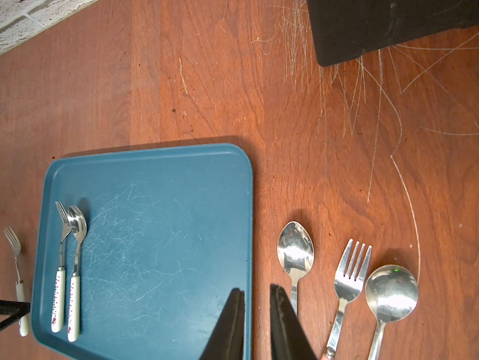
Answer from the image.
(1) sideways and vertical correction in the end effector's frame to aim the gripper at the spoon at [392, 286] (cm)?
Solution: Right: 10.3 cm, then down: 5.5 cm.
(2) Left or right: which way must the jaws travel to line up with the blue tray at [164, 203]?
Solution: Left.
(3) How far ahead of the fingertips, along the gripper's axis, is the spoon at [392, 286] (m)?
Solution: Around 0.052 m.
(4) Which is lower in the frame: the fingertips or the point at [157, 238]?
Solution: The fingertips.
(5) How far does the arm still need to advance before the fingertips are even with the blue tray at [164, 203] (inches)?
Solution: Around 6.5 in.
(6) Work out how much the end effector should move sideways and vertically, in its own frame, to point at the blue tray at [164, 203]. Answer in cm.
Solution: Left: 12.6 cm, then down: 5.5 cm.
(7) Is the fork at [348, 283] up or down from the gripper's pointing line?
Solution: Down.
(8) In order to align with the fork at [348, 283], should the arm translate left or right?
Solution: Right.
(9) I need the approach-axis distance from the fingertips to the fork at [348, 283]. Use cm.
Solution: Around 6.8 cm.
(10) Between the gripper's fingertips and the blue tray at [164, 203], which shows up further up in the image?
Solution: The blue tray at [164, 203].
